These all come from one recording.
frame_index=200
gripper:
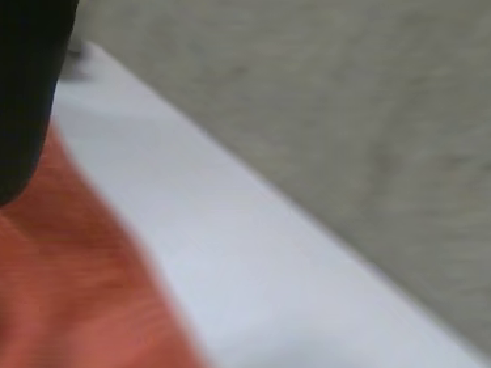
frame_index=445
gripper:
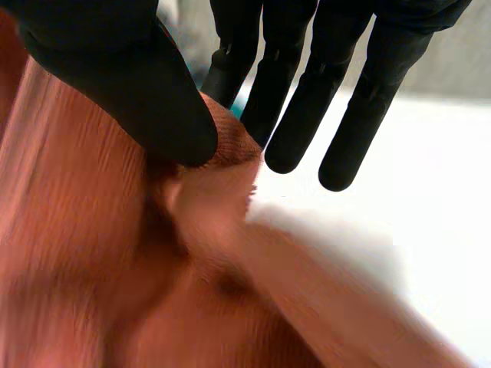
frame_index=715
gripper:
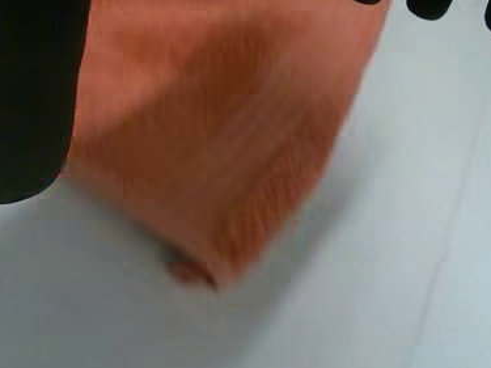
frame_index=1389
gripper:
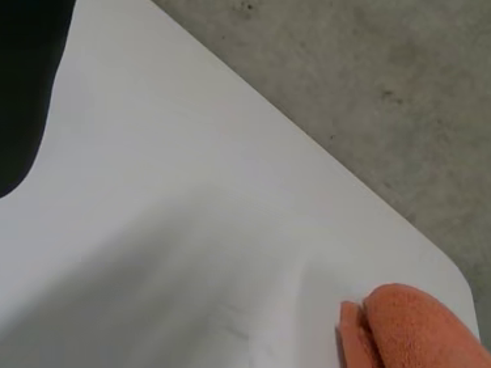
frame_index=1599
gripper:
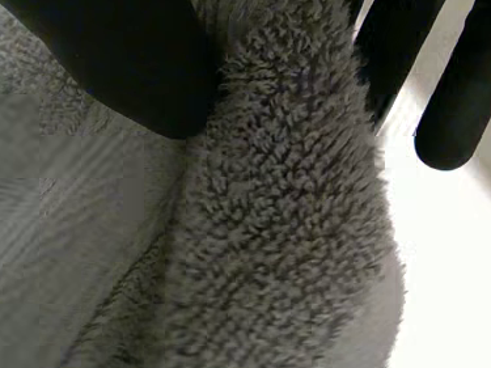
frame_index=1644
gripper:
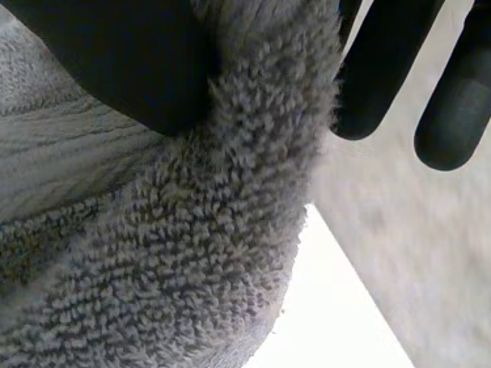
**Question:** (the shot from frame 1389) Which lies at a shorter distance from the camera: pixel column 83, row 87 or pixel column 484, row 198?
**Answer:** pixel column 83, row 87

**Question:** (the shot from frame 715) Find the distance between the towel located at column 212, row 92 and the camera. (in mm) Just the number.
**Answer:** 243

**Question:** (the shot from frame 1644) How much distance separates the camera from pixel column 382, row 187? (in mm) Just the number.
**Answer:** 727

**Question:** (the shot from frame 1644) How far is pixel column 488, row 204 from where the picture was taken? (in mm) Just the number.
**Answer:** 649

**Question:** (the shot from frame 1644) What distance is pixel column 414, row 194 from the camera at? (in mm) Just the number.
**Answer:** 704

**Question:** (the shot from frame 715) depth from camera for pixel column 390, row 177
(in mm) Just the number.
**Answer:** 276

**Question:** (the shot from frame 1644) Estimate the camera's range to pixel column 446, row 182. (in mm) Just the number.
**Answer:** 678

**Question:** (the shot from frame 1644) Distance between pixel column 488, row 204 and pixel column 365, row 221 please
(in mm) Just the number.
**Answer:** 173

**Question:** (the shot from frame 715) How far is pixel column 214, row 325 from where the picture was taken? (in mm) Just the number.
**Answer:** 185

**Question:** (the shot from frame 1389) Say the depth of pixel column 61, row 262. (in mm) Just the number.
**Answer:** 277

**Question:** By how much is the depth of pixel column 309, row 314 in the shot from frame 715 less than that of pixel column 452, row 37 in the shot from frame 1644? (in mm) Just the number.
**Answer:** 449

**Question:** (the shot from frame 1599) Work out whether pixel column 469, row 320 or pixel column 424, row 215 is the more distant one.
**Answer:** pixel column 424, row 215

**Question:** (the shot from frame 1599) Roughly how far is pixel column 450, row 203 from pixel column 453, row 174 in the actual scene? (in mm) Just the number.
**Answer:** 64

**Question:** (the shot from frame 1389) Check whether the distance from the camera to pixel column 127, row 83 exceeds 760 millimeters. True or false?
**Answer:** False.

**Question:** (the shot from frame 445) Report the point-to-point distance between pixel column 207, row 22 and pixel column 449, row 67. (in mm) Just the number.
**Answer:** 568

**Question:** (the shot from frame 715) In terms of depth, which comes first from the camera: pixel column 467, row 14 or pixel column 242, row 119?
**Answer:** pixel column 242, row 119

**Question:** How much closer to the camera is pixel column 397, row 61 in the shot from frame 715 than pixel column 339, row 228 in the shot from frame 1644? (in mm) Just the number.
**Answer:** 426

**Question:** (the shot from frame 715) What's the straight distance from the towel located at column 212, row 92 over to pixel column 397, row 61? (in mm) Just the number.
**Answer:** 163

